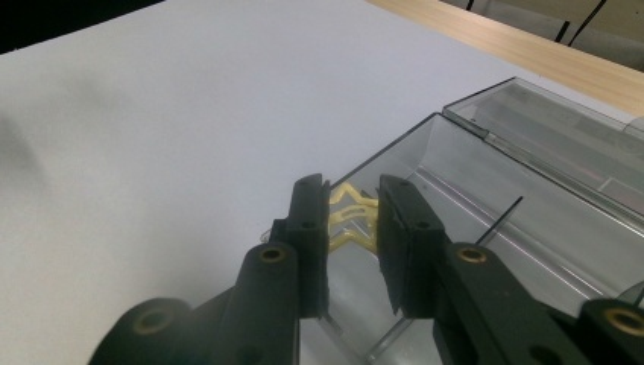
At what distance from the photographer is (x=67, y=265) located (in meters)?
0.190

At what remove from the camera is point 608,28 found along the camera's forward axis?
988 millimetres

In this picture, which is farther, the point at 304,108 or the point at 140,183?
the point at 304,108

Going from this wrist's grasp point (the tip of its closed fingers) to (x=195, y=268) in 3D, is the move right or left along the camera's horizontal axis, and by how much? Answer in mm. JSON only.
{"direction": "left", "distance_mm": 79}

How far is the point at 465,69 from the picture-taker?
0.930 ft

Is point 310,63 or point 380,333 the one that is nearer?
point 380,333

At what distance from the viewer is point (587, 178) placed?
203 mm

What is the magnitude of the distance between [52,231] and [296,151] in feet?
0.534

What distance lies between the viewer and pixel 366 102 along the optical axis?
0.864 ft

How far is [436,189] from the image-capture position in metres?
0.206

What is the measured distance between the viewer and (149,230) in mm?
201

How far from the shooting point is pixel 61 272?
18.7 cm

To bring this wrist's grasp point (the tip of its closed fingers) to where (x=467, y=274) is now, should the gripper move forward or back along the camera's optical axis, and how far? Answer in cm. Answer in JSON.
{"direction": "back", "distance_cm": 4.9}

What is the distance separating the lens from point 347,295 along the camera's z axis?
16.9 centimetres

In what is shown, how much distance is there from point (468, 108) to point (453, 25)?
175mm

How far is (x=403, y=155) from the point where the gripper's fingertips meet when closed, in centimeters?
8.7

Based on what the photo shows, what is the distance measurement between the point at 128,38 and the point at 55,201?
0.723 ft

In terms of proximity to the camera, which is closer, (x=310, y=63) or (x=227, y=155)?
(x=227, y=155)

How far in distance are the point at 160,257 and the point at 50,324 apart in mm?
59

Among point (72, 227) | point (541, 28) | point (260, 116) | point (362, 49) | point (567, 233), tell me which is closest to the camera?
point (567, 233)

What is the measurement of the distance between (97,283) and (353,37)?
293 mm

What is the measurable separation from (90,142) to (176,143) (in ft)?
0.234

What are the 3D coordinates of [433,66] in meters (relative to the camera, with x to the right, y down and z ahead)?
(0.098, -0.102, 0.289)

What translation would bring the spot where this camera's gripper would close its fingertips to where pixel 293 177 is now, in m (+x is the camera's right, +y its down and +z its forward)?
(-0.027, -0.010, 0.108)

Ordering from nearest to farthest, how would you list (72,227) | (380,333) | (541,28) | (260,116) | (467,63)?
(380,333) → (72,227) → (260,116) → (467,63) → (541,28)

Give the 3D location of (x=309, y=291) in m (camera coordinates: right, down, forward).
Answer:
(-0.003, 0.026, 0.079)

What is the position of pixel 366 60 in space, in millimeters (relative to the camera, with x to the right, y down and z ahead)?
(41, -111, 301)
